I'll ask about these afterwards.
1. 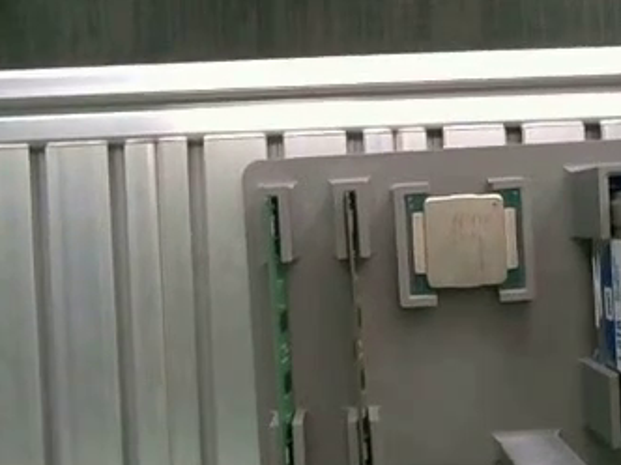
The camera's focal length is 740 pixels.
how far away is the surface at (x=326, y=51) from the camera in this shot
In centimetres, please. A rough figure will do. Around 120 centimeters
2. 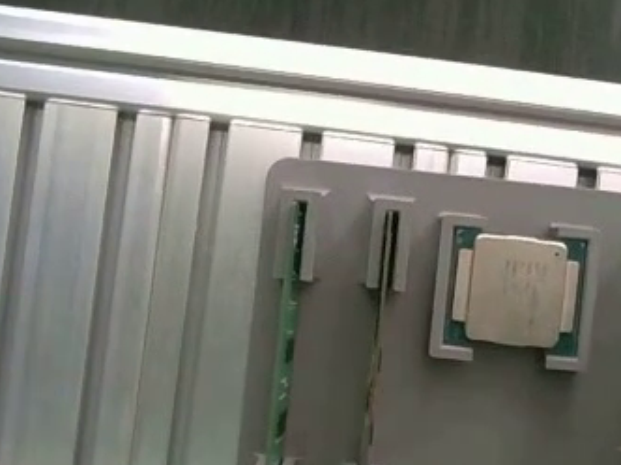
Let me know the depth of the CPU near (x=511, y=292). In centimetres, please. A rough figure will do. Around 29 centimeters
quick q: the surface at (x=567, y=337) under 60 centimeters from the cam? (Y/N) Y
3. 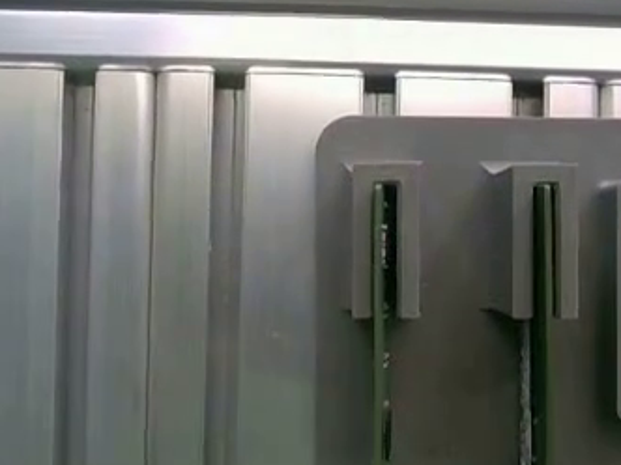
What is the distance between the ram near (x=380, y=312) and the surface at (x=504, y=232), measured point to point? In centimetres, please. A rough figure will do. Around 4 centimeters
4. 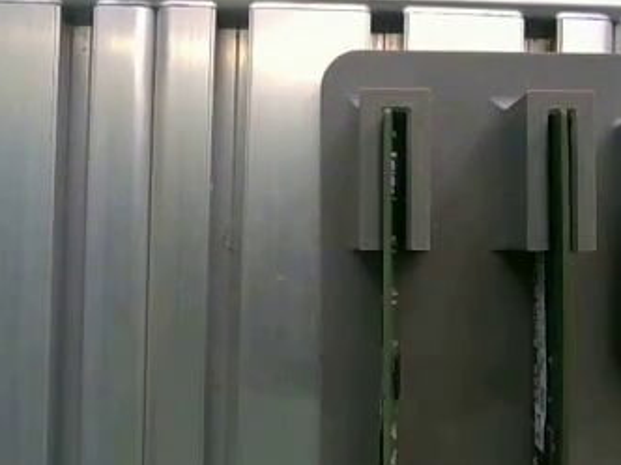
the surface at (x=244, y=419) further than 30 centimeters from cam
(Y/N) N
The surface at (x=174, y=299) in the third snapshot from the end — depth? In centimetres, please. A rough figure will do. Around 32 centimeters
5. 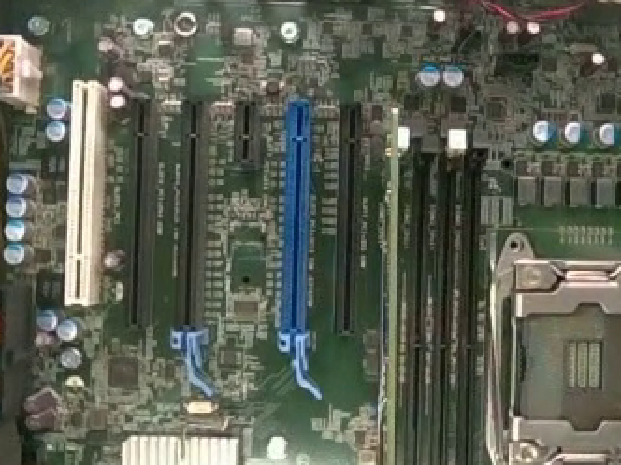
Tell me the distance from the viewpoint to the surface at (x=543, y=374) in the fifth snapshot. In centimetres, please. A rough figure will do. Around 29 centimeters
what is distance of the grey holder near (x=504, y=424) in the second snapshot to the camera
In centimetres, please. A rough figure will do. Around 30 centimeters
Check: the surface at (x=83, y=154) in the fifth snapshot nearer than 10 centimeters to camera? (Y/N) N
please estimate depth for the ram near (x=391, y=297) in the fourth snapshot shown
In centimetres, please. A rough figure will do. Around 16 centimeters
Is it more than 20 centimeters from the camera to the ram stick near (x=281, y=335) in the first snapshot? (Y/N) Y
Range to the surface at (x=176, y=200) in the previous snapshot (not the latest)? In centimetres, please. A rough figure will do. Around 19 centimeters
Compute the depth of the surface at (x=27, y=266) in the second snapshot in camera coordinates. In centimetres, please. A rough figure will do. Around 32 centimeters
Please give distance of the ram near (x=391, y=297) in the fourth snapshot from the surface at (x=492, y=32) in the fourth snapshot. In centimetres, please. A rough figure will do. Around 8 centimeters
